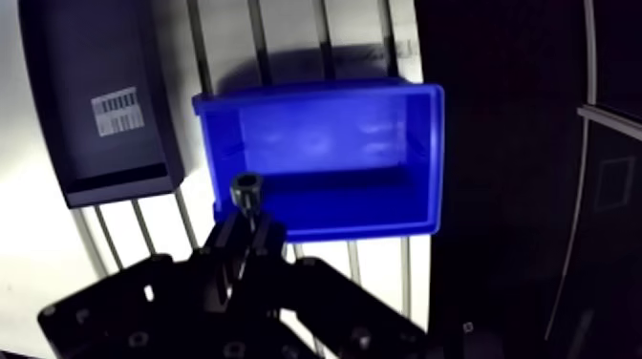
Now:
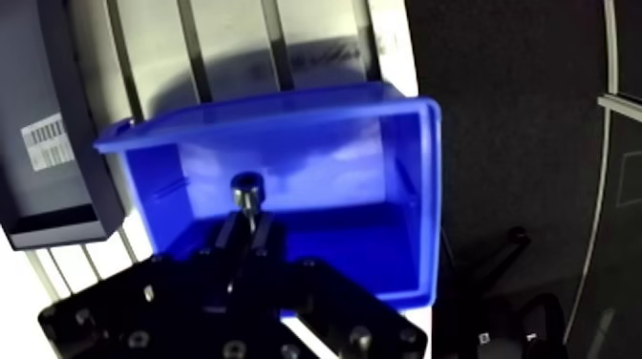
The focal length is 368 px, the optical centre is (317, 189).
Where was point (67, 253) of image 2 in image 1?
[116, 210]
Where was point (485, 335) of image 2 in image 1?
[470, 324]
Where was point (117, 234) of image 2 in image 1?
[172, 193]
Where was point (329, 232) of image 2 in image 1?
[355, 188]
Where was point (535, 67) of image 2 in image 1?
[518, 78]
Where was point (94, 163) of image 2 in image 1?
[168, 128]
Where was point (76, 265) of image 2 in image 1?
[125, 225]
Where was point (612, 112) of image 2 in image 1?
[591, 121]
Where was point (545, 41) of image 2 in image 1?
[527, 54]
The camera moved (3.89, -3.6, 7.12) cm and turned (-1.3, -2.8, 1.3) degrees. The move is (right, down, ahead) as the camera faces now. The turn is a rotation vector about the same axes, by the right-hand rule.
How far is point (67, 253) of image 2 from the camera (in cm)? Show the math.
Same point in image 1: (116, 210)
Lens distortion: too large to triangulate
Estimated depth ~ 26.7 cm
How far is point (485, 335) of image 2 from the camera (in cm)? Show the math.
Same point in image 1: (470, 324)
Lens distortion: too large to triangulate
Estimated depth ~ 84.9 cm
